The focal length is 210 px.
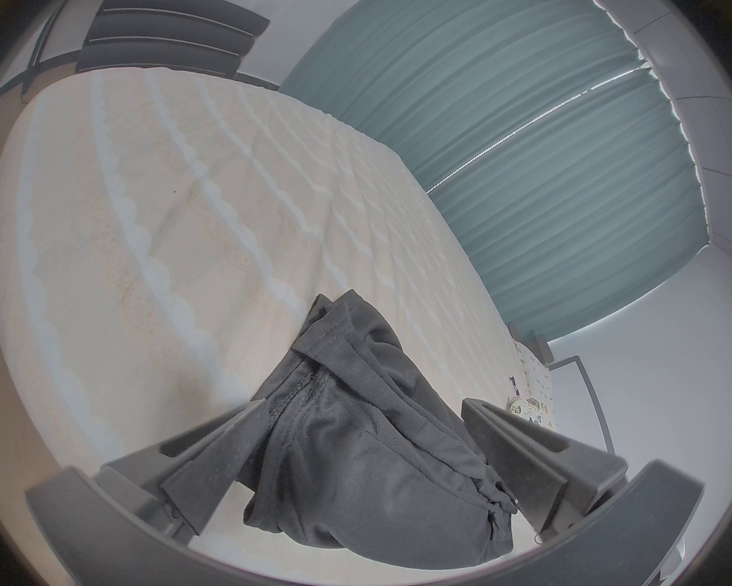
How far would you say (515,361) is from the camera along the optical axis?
1.00 meters

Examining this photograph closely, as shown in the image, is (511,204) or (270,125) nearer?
(270,125)

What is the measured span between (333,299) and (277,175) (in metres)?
0.17

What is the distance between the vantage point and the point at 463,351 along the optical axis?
0.42m

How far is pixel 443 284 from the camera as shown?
0.51m

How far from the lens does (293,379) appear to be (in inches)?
5.07

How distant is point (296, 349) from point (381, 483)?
12.7 cm

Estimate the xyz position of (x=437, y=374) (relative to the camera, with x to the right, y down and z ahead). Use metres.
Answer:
(0.109, 0.122, 0.296)

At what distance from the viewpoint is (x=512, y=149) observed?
1.11m

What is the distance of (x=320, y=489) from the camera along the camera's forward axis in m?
0.10

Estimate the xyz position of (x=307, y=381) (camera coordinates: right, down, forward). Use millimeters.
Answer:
(-40, 60, 134)

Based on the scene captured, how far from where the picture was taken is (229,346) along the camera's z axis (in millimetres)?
117

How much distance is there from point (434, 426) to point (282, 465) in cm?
17.3

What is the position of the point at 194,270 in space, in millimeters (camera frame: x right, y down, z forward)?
(-114, -16, 117)

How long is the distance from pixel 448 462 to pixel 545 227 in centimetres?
174.9

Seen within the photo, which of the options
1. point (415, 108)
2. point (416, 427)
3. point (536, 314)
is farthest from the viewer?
point (536, 314)

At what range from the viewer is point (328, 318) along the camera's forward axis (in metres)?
0.16

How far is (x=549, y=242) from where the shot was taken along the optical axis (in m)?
1.27

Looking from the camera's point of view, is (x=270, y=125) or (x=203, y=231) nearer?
(x=203, y=231)

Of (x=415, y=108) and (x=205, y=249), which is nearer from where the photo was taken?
(x=205, y=249)

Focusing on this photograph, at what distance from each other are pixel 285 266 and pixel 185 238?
83 millimetres

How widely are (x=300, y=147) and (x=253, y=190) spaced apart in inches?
7.18

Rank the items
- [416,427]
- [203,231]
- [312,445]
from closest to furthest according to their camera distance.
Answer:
[312,445] → [203,231] → [416,427]
